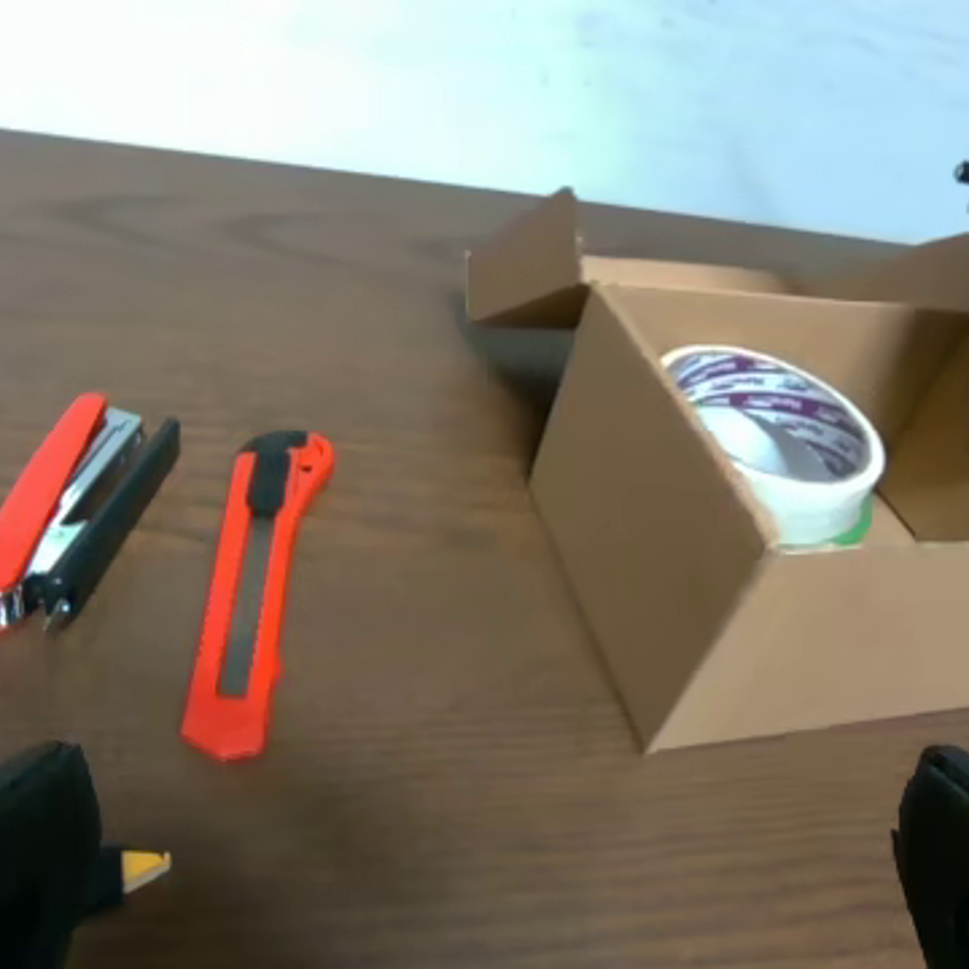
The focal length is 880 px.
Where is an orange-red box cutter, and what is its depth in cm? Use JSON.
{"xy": [283, 467], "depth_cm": 33.9}
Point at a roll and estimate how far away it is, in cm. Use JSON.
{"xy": [798, 440], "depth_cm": 33.4}
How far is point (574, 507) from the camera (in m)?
0.333
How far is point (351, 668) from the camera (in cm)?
28.5
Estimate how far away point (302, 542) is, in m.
0.323
